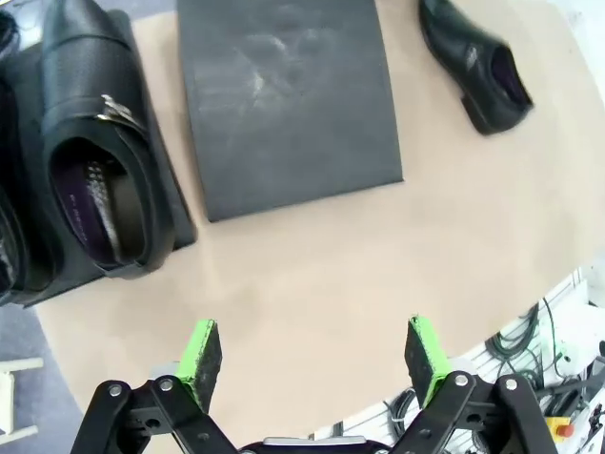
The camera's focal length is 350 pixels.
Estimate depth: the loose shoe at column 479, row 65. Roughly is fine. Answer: Roughly 399 millimetres.
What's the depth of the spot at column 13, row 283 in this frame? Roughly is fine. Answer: Maybe 187 millimetres.
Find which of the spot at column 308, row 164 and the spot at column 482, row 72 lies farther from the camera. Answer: That's the spot at column 482, row 72.
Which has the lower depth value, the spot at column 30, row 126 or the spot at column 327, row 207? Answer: That's the spot at column 30, row 126.
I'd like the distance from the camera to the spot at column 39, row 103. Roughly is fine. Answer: I'd estimate 245 millimetres.
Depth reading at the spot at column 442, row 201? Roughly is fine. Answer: I'd estimate 450 millimetres.
